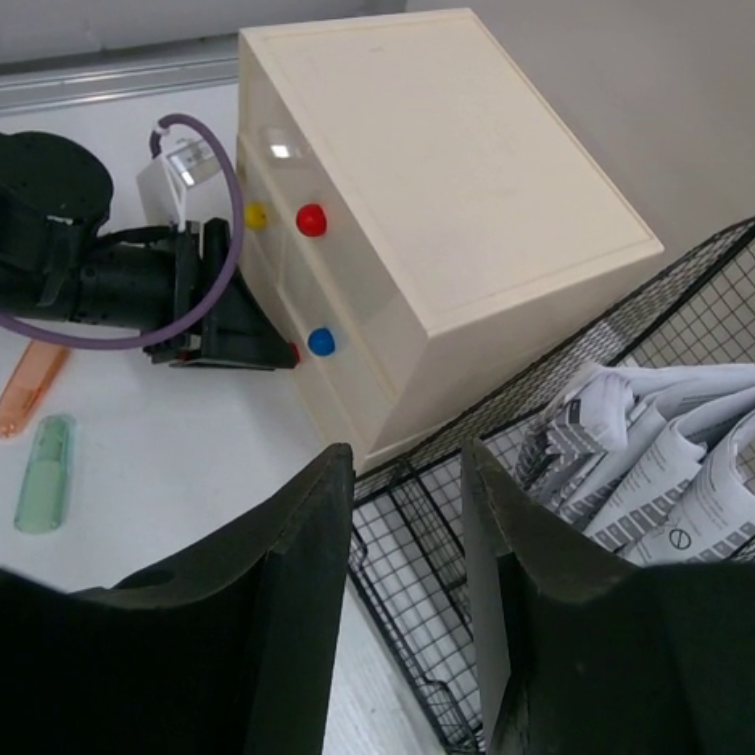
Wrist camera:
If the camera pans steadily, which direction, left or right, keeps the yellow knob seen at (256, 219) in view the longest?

left

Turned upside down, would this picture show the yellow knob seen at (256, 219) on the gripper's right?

yes

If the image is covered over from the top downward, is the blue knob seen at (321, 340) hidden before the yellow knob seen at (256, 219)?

no

